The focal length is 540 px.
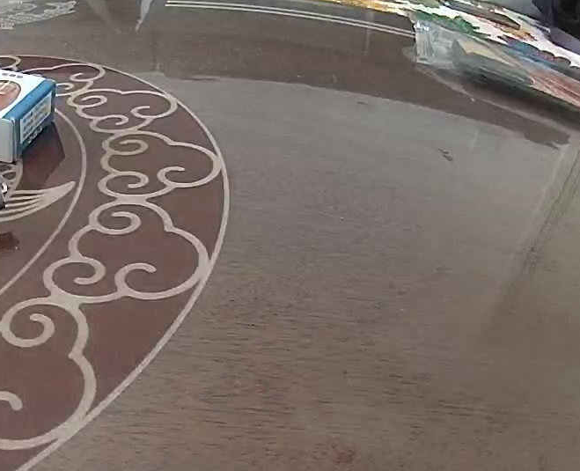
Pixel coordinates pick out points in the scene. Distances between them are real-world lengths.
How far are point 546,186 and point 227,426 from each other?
0.721ft

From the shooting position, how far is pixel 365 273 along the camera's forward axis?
181 millimetres

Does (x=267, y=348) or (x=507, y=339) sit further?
(x=507, y=339)

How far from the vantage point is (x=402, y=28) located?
1.453 ft

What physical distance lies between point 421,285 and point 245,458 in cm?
9.0

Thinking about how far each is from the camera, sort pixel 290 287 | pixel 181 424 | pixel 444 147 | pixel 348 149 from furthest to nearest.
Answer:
pixel 444 147, pixel 348 149, pixel 290 287, pixel 181 424

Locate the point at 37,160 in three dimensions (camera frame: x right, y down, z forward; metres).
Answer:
(-0.101, -0.036, 0.208)

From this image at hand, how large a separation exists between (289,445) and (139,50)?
270 mm

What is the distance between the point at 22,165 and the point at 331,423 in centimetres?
16.0

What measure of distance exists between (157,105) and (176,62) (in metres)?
0.060

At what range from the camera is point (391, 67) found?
0.352m

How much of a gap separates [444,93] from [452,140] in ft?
0.222

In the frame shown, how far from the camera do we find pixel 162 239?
178mm

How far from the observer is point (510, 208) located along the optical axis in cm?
23.8

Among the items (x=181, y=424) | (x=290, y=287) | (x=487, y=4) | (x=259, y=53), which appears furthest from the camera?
(x=487, y=4)

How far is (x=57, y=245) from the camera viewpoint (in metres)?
0.169

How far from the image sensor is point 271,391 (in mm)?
138

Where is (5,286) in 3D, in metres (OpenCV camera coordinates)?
(-0.087, 0.013, 0.151)

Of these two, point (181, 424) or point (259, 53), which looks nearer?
point (181, 424)

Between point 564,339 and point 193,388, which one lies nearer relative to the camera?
point 193,388

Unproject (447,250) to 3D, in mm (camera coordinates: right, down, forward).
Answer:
(60, 3, 201)

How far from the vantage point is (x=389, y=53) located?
1.236ft

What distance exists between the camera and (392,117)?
0.936 feet
